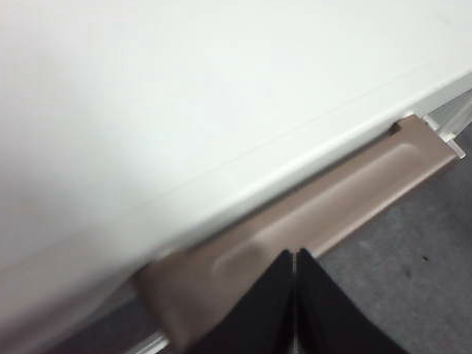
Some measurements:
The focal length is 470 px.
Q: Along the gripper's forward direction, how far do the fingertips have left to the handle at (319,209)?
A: 0.045 metres.
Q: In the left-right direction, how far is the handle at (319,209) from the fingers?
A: 0.008 metres right.
